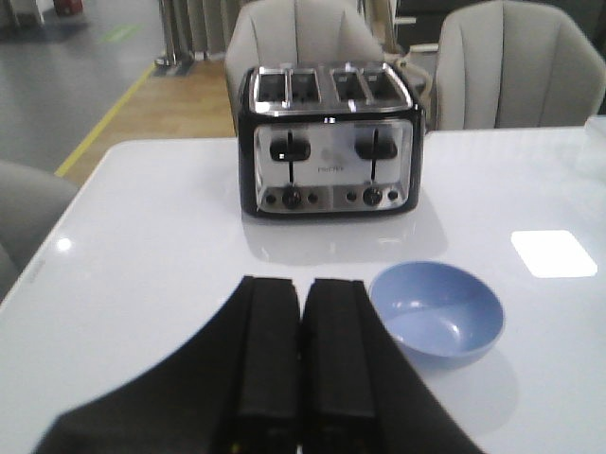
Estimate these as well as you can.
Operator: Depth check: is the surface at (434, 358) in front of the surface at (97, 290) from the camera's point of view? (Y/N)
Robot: Y
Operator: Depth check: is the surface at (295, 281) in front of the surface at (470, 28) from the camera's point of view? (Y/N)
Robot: Y
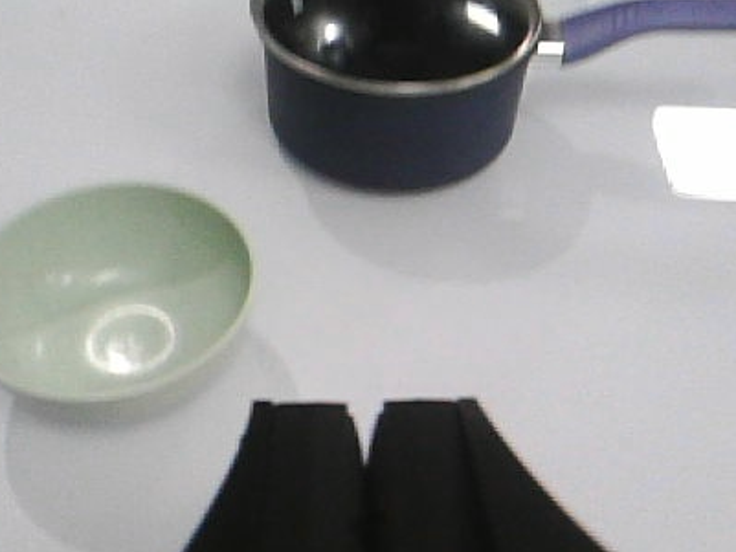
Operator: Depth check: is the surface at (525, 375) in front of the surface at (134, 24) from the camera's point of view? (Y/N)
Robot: Y
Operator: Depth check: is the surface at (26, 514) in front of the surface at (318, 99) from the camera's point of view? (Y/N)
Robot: Y
